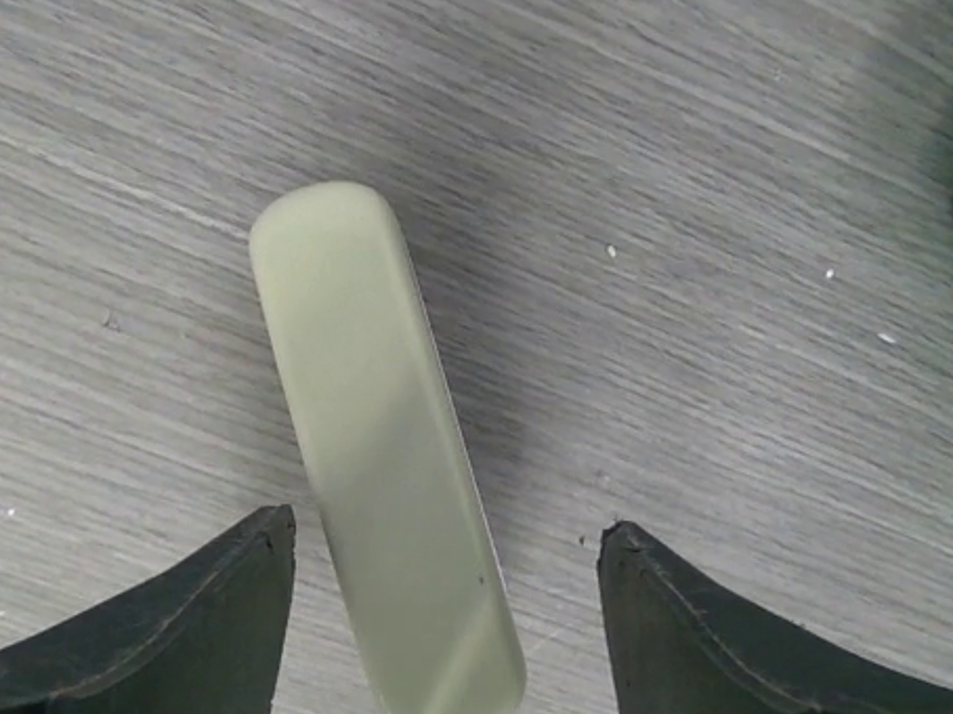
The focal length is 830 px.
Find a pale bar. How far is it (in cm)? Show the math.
Position in the image: (389, 467)
Opposite edges: (311, 483), (462, 440)
Apparent size = √((462 − 311)² + (483 − 440)²) = 157 px
Real size ≈ 2.8 cm
Depth = focal length × real size ÷ apparent size = 830 × 2.8 ÷ 157 = 14.8 cm
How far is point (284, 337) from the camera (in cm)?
14.6
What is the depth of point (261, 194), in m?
0.18
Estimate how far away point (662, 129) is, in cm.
18.2
